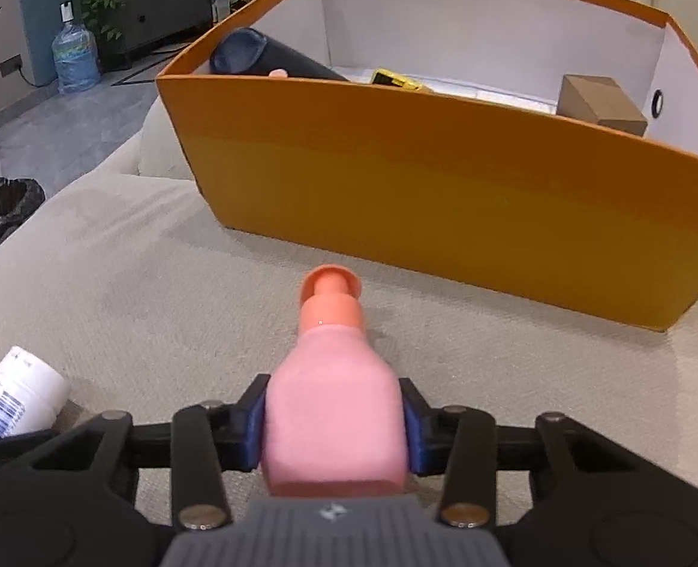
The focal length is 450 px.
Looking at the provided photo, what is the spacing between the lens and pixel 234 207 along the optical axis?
26.6cm

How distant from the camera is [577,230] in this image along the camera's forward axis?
186 millimetres

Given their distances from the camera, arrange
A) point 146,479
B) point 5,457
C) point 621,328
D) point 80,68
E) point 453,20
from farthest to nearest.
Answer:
point 80,68 > point 453,20 > point 621,328 > point 146,479 > point 5,457

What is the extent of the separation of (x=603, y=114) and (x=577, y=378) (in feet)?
0.556

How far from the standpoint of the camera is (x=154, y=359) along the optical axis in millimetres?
206

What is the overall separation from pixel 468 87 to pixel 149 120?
335 millimetres

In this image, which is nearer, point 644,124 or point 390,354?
point 390,354

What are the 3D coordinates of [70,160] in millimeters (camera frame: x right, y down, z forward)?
(-1027, -456, 1388)

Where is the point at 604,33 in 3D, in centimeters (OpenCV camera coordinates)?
(20.2, -19.5, 27.0)

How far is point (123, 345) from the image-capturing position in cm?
21.2

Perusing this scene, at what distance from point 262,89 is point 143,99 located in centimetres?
207.3

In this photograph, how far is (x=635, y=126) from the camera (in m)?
0.239

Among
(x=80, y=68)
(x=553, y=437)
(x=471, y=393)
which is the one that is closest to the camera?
(x=553, y=437)

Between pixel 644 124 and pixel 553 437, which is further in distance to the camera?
pixel 644 124

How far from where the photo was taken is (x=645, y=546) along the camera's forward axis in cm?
4.4

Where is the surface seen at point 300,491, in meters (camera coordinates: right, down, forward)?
(-0.011, 0.050, 0.099)

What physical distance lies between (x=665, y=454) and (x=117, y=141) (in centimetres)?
176.0

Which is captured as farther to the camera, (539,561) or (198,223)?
(198,223)

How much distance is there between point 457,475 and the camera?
0.070m

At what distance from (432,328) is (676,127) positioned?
0.225 metres

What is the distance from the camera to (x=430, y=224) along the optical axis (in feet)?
0.721

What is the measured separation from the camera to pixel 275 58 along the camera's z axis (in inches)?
8.89

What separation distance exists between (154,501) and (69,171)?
155.4 cm
